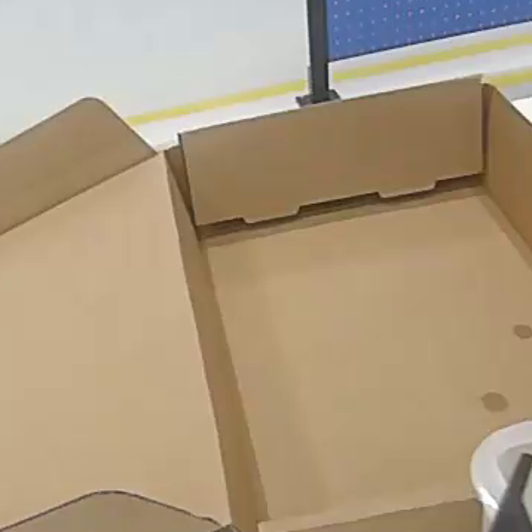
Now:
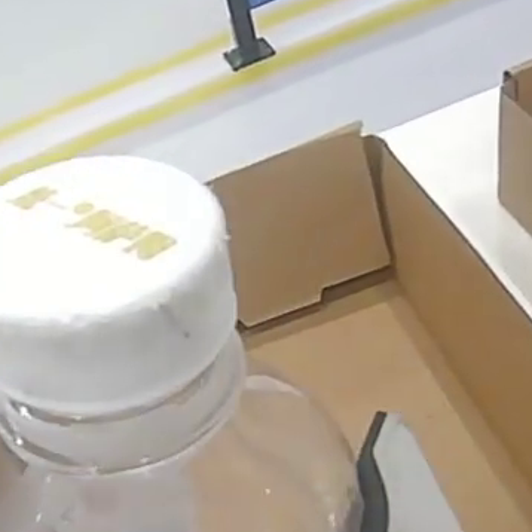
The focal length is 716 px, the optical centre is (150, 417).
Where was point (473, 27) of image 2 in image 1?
hidden
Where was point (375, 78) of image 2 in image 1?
hidden
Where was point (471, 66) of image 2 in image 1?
hidden
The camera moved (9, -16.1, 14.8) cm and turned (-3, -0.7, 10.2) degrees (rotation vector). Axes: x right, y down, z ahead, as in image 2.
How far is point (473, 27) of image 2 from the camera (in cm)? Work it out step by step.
Match in image 1: hidden, so can't triangulate
Depth ≈ 190.4 cm
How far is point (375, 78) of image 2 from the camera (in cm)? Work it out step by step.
Match in image 1: hidden, so can't triangulate
Depth ≈ 191.4 cm
